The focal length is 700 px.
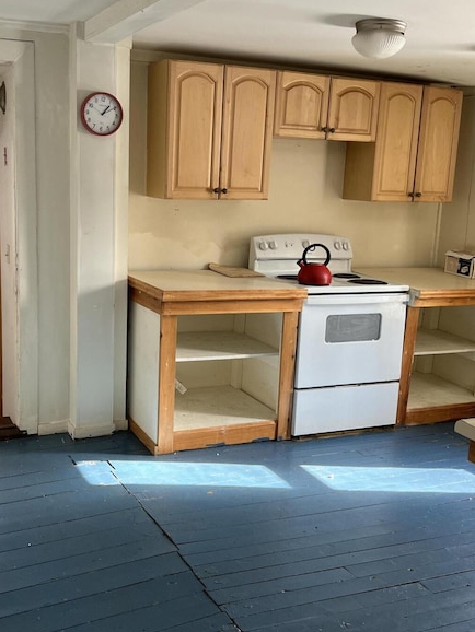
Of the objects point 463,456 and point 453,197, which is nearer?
point 463,456

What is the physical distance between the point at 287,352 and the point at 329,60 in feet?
6.12

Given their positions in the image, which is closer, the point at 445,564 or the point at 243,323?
the point at 445,564

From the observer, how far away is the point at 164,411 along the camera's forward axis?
3.82 metres

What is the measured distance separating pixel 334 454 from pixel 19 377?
1.87 meters

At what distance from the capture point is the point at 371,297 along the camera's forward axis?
4.25 m

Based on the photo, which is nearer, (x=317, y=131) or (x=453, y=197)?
(x=317, y=131)

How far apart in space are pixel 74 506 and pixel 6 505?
0.32m

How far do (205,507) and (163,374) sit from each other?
2.63ft

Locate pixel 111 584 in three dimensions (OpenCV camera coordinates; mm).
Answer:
(-477, 1013, 2618)

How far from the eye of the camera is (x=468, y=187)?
17.1 ft

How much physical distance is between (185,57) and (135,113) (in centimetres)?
49

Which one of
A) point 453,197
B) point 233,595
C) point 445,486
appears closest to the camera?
point 233,595

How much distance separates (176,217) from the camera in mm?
4519

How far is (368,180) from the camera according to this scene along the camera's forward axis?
188 inches

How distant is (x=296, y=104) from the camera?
4.33 meters

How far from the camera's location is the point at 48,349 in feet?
13.2

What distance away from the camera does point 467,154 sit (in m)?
5.21

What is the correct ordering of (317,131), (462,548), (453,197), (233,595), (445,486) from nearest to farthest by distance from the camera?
(233,595)
(462,548)
(445,486)
(317,131)
(453,197)

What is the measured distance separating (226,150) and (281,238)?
810mm

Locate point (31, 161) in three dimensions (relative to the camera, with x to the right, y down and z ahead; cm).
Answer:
(-114, -85, 377)

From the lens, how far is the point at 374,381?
4374 mm

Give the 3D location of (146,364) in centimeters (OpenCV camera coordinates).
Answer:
(-52, 28, 396)
